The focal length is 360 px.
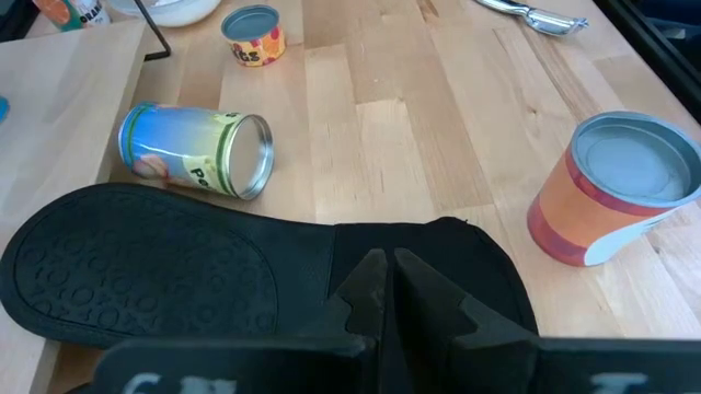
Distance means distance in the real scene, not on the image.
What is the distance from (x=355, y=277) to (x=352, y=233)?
0.18 meters

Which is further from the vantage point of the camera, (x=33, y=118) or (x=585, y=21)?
(x=585, y=21)

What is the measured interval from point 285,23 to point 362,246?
1.059ft

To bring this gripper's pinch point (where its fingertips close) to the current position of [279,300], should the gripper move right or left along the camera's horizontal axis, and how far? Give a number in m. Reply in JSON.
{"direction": "left", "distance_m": 0.061}

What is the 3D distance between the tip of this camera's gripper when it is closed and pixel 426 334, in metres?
0.04

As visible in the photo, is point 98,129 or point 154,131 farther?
point 98,129

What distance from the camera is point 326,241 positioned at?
26.2 centimetres

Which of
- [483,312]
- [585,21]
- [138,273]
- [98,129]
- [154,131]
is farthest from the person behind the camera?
[585,21]

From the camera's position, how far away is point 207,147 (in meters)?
0.26

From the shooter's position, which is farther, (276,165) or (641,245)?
(276,165)

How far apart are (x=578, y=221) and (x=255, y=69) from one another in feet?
1.13

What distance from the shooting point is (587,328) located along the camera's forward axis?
224 mm

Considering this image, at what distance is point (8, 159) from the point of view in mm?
294

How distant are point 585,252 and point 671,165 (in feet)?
0.23

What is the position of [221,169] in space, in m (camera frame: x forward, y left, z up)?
(0.254, 0.094, 0.023)

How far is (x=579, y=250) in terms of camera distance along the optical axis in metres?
0.23

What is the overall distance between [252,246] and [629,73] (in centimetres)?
37.6

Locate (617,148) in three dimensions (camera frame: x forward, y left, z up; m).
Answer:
(0.200, -0.150, 0.030)

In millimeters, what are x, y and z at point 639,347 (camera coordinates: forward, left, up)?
(35, -28, -15)

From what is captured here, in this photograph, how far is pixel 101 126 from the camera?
0.30m

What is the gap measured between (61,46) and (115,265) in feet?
0.96

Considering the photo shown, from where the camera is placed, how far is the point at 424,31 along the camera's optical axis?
397 mm

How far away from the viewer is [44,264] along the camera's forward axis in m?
0.23

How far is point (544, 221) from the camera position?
0.781ft

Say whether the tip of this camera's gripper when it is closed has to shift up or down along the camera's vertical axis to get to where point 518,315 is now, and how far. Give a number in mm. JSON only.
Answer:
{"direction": "down", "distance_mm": 52}

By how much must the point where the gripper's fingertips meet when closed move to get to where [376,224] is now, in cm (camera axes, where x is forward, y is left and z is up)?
(15.8, -0.7, 0.1)

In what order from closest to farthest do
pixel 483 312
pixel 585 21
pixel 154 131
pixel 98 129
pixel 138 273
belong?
pixel 483 312 < pixel 138 273 < pixel 154 131 < pixel 98 129 < pixel 585 21
